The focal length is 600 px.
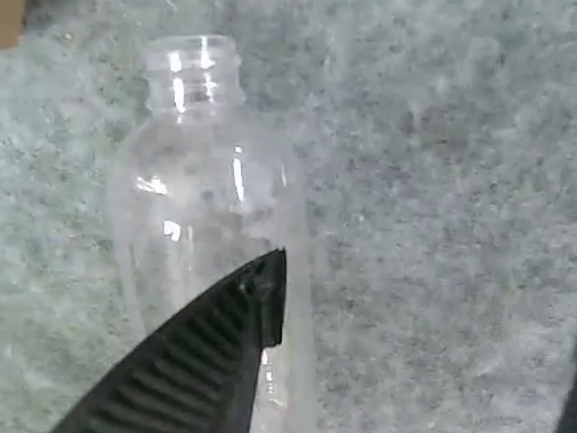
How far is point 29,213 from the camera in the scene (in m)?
0.161

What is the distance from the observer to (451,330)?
0.169 meters

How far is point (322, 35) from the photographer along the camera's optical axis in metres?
0.134

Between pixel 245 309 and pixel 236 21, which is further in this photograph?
pixel 236 21

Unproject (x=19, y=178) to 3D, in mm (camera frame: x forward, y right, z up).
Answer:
(157, -67, 10)

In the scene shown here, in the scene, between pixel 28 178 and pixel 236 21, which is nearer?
pixel 236 21

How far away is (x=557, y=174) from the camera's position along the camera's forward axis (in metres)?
0.145

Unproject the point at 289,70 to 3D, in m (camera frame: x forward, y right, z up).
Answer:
(0.139, 0.000, 0.034)

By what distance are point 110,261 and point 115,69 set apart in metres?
0.052

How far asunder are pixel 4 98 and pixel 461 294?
0.126 meters

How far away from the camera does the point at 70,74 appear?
14.4 centimetres

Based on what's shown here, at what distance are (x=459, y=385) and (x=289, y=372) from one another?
51 millimetres

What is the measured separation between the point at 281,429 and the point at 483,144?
4.23 inches

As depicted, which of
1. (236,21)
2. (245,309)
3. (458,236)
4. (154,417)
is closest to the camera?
(154,417)

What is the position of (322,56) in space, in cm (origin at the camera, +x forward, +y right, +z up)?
(13.6, 0.8, 3.7)

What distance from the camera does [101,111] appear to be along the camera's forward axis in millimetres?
148

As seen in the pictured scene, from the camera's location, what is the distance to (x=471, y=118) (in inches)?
5.51

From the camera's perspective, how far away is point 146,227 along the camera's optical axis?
6.29 inches

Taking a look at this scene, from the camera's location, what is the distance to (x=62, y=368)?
183 millimetres

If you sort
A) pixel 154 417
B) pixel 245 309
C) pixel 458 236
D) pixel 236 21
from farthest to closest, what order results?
pixel 458 236
pixel 236 21
pixel 245 309
pixel 154 417

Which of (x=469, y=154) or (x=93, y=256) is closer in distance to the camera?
(x=469, y=154)

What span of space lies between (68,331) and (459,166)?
117 millimetres
